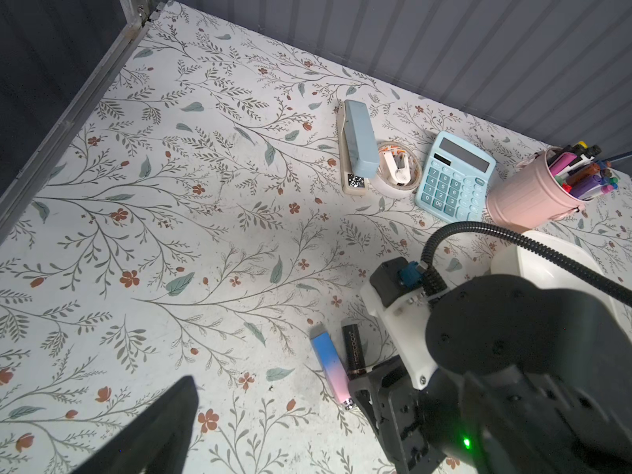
How long is the stapler at (357,145), as best you can tell?
Answer:
0.140 m or so.
Could you estimate how far the stapler at (357,145) is from the camera?
Answer:
0.372 m.
How far off is the pink pen cup at (528,201) from whoever took this picture?
Answer:
It's about 0.420 m away.
